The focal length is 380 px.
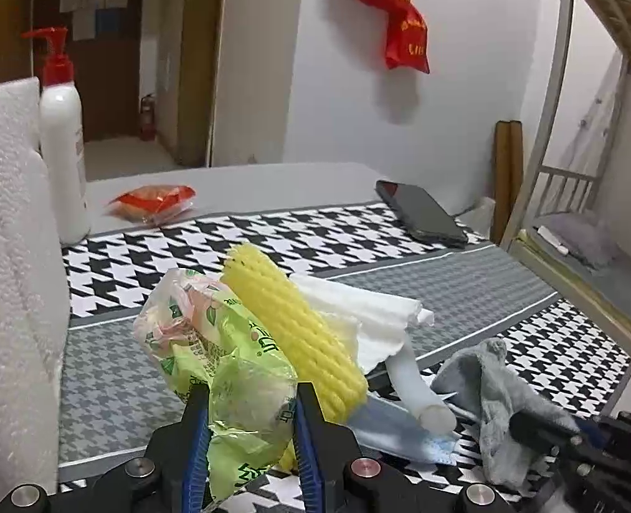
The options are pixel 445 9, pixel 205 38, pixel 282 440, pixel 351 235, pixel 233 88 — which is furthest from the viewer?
pixel 205 38

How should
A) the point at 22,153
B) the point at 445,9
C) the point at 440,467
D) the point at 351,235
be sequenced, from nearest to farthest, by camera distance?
the point at 22,153
the point at 440,467
the point at 351,235
the point at 445,9

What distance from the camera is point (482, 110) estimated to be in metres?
1.872

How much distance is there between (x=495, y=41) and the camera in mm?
1674

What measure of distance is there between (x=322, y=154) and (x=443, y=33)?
0.850 m

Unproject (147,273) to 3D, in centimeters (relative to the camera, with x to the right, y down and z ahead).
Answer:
(-13.3, 1.3, 28.6)

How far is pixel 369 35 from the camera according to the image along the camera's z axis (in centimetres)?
132.9

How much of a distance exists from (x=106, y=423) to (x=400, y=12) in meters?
1.586

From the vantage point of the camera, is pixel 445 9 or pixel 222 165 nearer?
pixel 445 9

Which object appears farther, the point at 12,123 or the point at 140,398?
the point at 140,398

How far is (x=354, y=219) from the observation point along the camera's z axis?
0.443 m

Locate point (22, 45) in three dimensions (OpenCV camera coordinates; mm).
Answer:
(-2228, -1822, 2079)

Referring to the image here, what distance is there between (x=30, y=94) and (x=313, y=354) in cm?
19.4

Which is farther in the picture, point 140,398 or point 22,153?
point 140,398

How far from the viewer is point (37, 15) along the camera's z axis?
227.6cm

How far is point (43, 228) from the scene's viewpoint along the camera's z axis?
0.171 metres

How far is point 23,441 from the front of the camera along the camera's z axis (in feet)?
0.322

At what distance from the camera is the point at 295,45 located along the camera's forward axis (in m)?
1.225

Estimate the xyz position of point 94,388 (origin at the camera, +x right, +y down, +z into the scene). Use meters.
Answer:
(-0.124, 0.074, 0.182)

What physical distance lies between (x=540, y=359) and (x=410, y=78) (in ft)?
5.044

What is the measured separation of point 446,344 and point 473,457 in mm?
100

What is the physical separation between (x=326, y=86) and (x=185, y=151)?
169.2cm

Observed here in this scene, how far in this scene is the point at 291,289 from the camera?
18.1 centimetres
